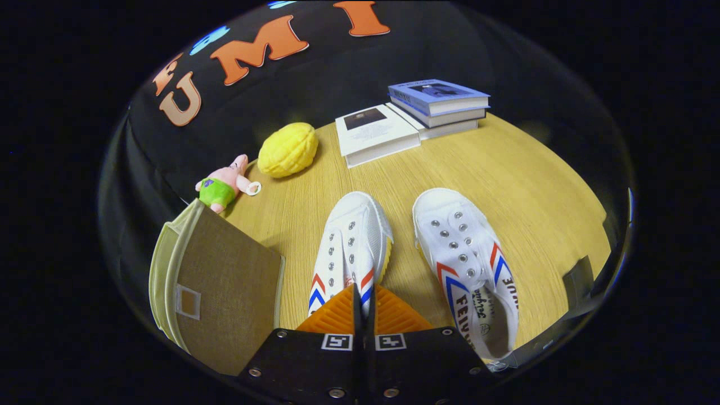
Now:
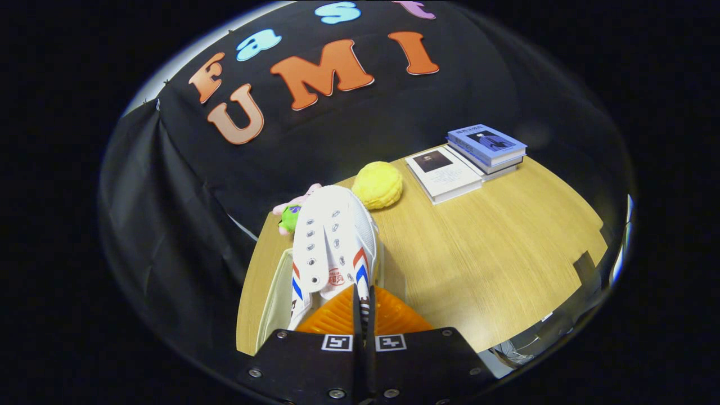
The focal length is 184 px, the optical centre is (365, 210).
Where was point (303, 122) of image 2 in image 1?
[235, 95]
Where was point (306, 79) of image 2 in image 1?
[240, 56]
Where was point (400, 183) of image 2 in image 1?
[308, 143]
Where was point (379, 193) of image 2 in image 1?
[278, 156]
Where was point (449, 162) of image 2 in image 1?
[382, 117]
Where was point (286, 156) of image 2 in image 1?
[221, 131]
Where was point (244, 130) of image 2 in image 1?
[186, 112]
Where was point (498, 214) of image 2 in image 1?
[437, 178]
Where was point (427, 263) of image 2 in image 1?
[313, 247]
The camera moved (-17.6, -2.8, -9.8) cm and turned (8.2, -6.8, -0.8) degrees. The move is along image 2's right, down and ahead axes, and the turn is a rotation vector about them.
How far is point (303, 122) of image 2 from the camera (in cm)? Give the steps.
Same point in image 1: (235, 95)
Lens distortion: too large to triangulate
Depth ≈ 65.0 cm
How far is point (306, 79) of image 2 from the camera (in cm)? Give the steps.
Same point in image 1: (240, 56)
Lens distortion: too large to triangulate
Depth ≈ 51.6 cm
